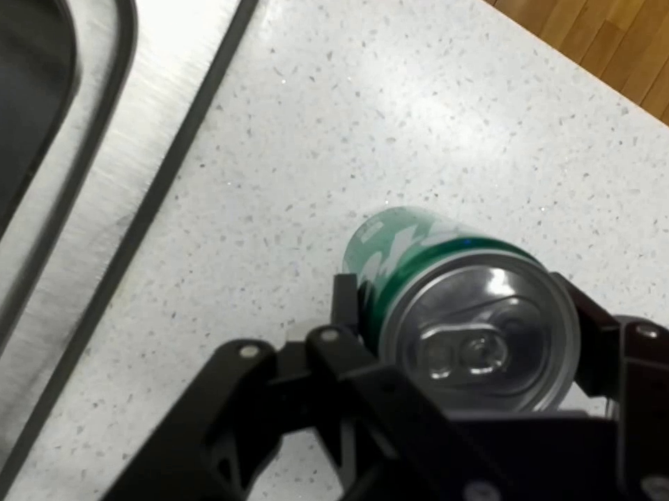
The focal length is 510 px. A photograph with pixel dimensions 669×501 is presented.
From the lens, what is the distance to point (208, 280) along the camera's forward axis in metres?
0.226

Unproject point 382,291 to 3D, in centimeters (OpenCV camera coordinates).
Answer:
(1.4, 1.2, 14.4)

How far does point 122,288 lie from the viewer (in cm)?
22.4

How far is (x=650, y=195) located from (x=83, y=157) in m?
0.257

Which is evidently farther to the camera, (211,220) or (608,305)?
(608,305)

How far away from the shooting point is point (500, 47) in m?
0.223

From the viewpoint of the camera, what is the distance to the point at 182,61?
8.26 inches

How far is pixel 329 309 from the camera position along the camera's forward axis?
23.3cm

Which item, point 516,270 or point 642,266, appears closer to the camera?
point 516,270

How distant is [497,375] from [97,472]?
0.189m

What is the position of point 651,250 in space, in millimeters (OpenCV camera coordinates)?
(155, 0, 243)

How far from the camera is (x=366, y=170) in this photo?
22.5 centimetres

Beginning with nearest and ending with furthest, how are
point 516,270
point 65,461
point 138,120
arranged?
1. point 516,270
2. point 138,120
3. point 65,461

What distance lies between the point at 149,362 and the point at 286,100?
13.0 centimetres

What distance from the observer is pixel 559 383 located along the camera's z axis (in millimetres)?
142

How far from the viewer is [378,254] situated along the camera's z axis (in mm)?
170

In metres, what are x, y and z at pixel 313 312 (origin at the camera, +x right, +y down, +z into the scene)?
(-0.010, 0.028, 0.232)

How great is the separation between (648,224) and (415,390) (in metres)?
0.207

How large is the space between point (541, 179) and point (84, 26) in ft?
0.680

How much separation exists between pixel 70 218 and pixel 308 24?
12.8 cm

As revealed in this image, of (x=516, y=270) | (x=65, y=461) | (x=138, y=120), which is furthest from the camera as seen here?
(x=65, y=461)

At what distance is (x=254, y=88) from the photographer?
0.216m

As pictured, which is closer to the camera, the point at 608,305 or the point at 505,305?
the point at 505,305
